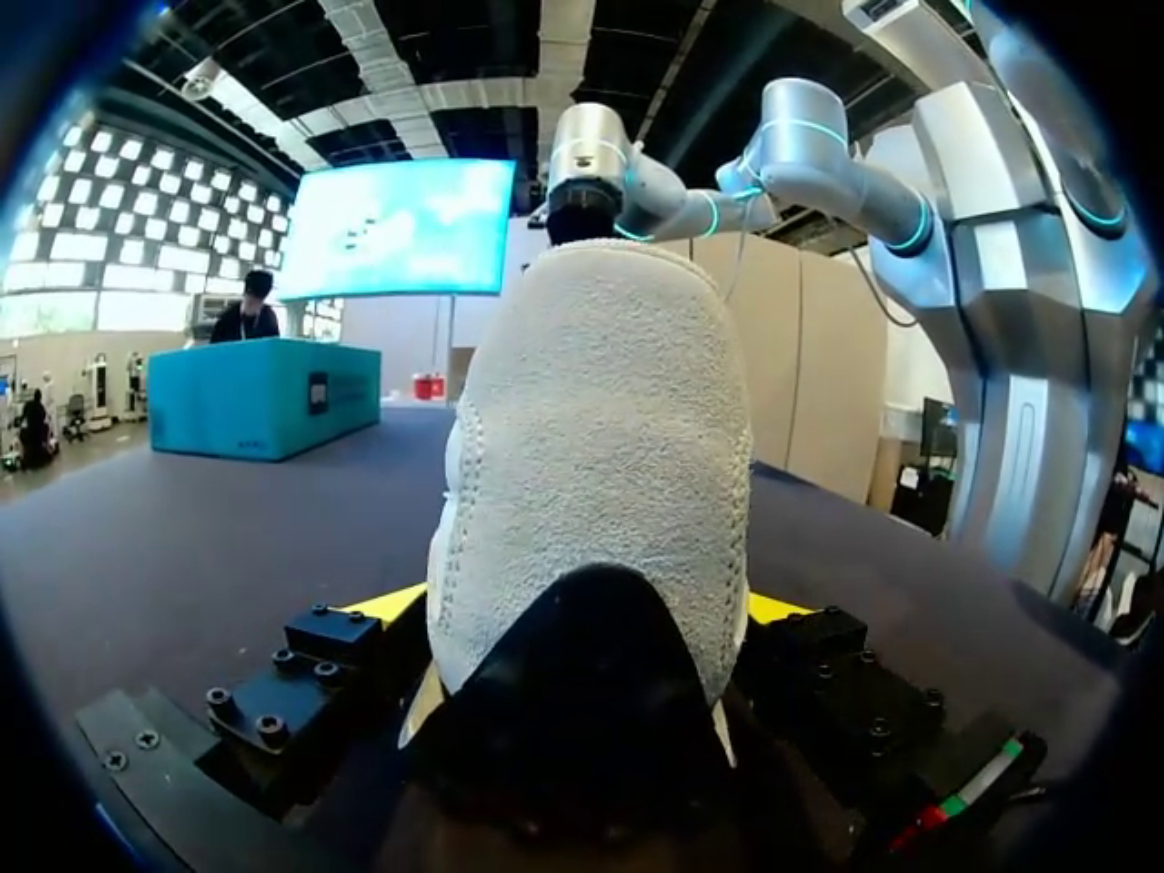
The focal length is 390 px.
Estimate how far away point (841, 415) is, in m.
2.23
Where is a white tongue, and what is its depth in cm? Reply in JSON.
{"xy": [601, 441], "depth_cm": 5.5}
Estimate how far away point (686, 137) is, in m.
3.34
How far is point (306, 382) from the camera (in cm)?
39.5
